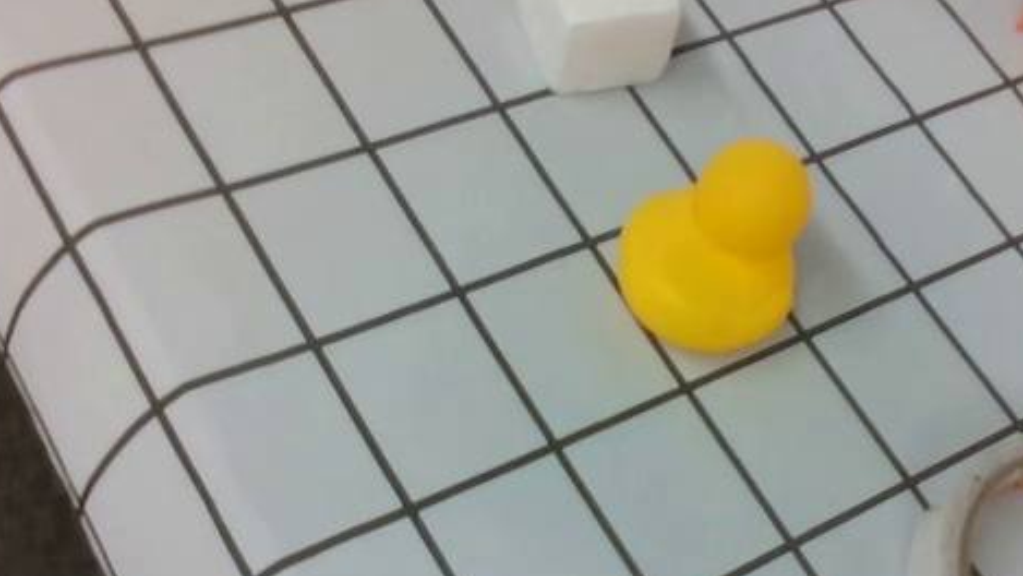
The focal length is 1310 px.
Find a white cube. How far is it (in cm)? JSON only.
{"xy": [600, 3], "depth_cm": 36.0}
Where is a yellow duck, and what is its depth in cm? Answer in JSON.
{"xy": [707, 269], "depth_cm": 32.9}
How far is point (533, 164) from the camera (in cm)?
36.1
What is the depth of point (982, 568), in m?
0.331
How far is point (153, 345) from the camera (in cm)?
31.5
